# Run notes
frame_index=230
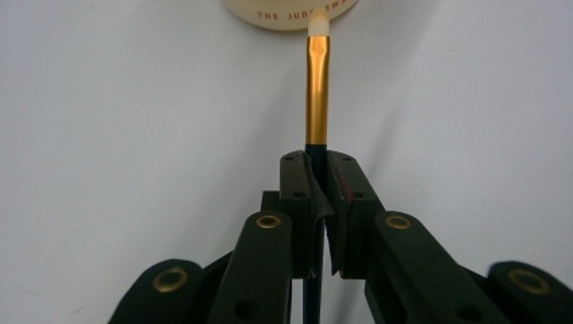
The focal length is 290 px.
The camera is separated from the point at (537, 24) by 0.160 m.
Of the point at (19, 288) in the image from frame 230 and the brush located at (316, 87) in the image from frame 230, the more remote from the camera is the point at (19, 288) in the image from frame 230.
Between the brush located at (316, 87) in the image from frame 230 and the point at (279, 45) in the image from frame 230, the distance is 0.094 m.
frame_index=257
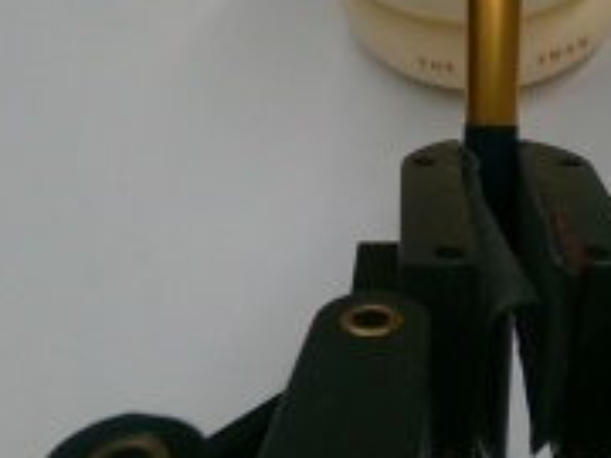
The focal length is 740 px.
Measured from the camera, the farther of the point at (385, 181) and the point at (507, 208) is the point at (385, 181).
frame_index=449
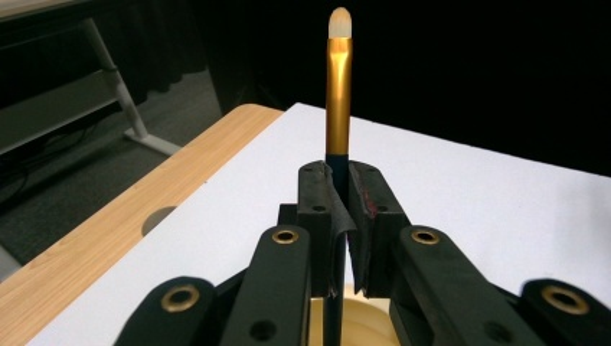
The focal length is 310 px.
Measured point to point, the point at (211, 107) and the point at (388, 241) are 1.991 m apart.
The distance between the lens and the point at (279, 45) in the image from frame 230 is 0.178 m.
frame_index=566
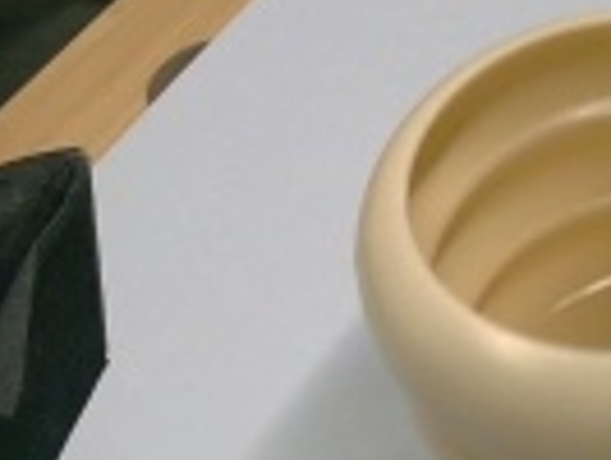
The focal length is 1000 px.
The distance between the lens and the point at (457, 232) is 0.225 m.
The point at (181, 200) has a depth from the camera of 0.350 m.
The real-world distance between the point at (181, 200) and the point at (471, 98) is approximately 0.166 m.
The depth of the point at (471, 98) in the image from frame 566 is 0.204 m.
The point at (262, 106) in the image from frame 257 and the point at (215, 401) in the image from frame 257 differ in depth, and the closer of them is the point at (215, 401) in the image from frame 257.
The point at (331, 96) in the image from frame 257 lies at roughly 0.254 m from the camera.
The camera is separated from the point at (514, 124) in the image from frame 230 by 0.149 m.
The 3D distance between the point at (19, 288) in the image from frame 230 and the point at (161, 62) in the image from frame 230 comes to 0.150 m.
